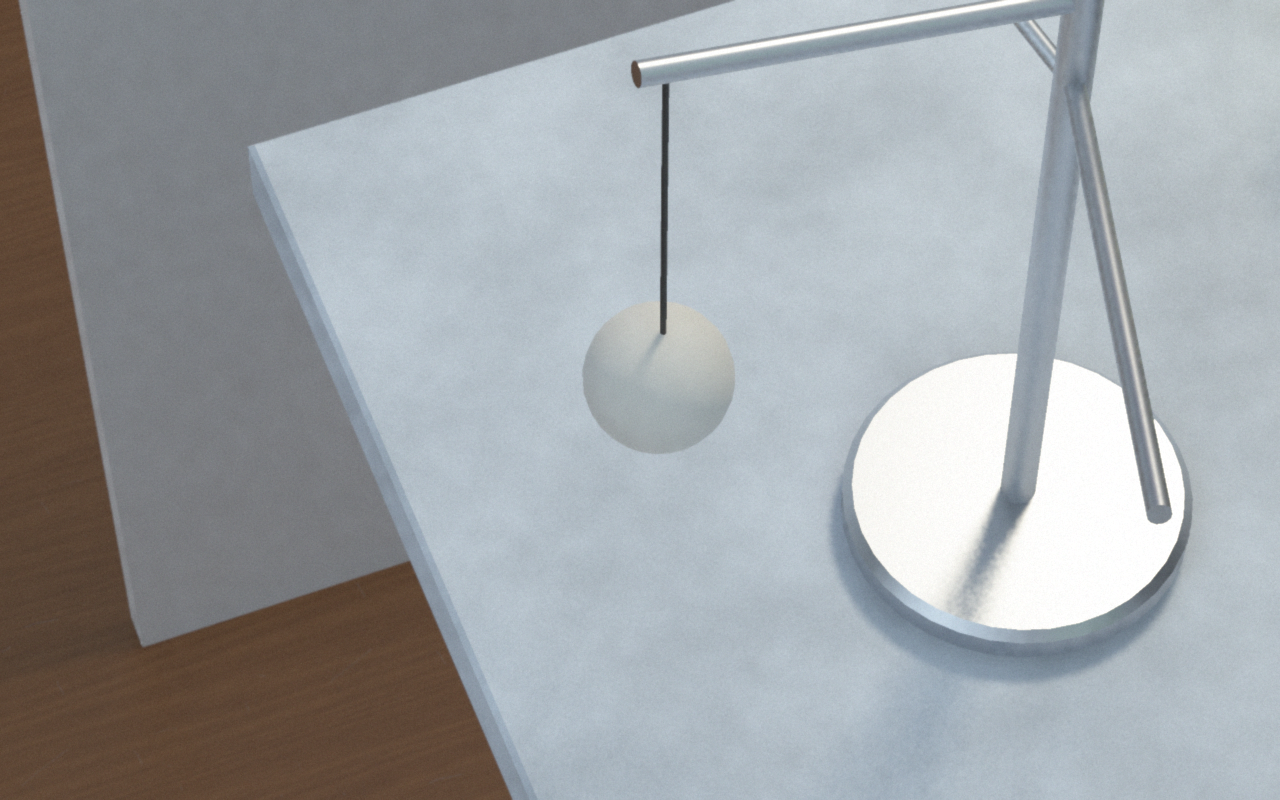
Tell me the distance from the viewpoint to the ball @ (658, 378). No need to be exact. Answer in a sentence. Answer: It's about 4 feet away.
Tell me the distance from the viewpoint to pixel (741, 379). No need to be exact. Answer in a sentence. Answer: It's about 4 feet away.
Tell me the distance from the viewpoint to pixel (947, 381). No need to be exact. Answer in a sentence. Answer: It's about 4 feet away.
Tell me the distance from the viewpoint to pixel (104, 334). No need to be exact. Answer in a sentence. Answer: It's about 7 feet away.
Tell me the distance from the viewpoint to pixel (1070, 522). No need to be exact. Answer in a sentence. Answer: It's about 4 feet away.
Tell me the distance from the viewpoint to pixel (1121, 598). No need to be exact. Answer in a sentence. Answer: It's about 4 feet away.
